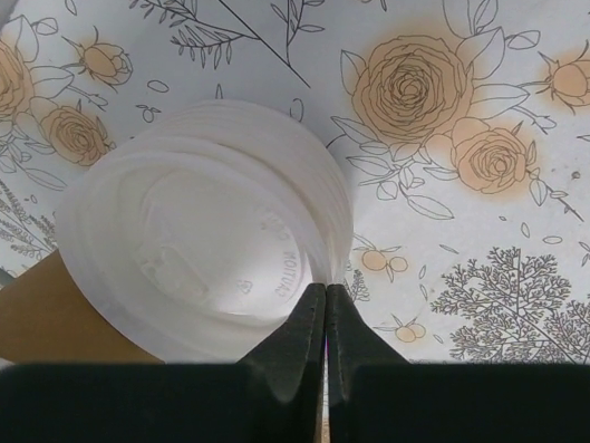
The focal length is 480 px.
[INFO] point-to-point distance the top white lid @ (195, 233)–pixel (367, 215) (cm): 7.4
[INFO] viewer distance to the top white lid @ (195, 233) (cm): 16.3
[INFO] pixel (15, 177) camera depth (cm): 23.1
